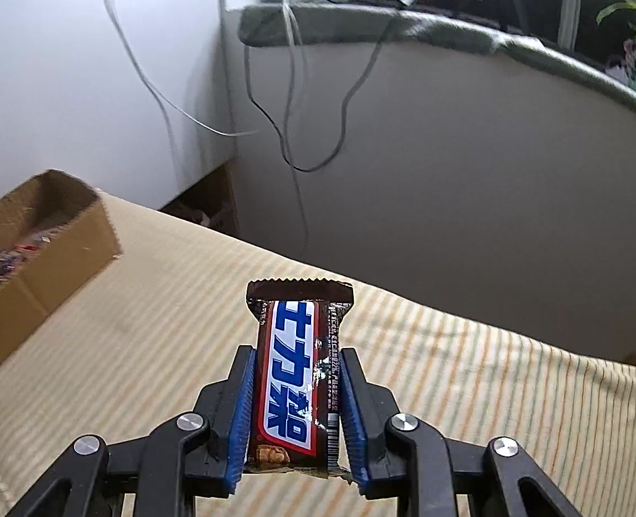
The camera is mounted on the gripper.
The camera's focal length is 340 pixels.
**Answer this for the image: point (277, 329) closer to the camera than point (454, 416)?**
yes

**Which one is more distant from the lens: point (485, 23) or point (48, 414)?**
point (485, 23)

**How far is it from the striped cloth seen at (456, 364) over to point (156, 114)? Not visible? Then just say "NOT_FOUND".**
53.9 cm

**The brown chocolate bar — depth? Not visible? Then just say "NOT_FOUND".**
10.4 cm

